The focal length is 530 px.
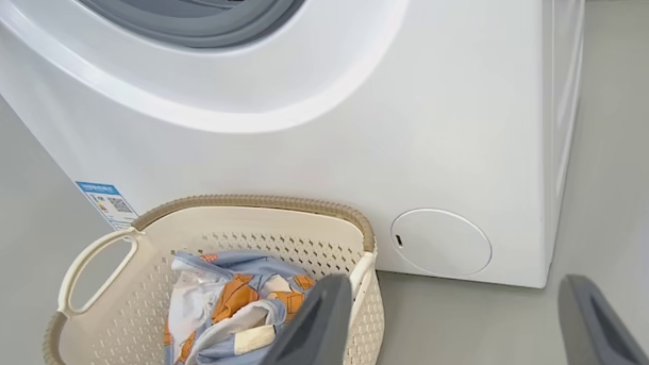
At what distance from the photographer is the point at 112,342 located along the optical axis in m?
0.561

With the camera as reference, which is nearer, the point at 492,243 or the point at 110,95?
the point at 492,243

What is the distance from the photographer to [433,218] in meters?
0.503

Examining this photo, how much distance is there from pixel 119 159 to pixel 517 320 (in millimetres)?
472

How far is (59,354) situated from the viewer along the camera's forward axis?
1.644 feet

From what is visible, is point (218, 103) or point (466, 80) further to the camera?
point (218, 103)

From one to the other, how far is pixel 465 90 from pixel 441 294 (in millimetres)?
272

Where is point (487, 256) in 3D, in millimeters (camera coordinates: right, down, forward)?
(165, 76, 511)

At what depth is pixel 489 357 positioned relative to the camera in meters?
0.496

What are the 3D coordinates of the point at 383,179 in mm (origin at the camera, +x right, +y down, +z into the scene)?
(56, -3, 492)

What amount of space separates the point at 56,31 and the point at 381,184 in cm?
34.0

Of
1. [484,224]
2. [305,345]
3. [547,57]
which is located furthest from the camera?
[484,224]

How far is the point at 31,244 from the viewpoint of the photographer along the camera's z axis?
2.921ft

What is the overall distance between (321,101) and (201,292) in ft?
0.806

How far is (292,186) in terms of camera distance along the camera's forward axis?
55.4 centimetres

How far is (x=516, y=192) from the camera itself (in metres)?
0.436

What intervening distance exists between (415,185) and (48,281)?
0.583 metres

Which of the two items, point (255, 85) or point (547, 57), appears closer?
point (547, 57)

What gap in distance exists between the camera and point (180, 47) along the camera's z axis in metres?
0.512

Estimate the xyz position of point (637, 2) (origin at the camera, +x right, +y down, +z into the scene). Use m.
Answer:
(0.587, -0.345, 0.906)

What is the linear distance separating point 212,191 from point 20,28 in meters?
0.230

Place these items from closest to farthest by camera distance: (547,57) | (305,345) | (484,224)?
(305,345), (547,57), (484,224)

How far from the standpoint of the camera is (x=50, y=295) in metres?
0.785
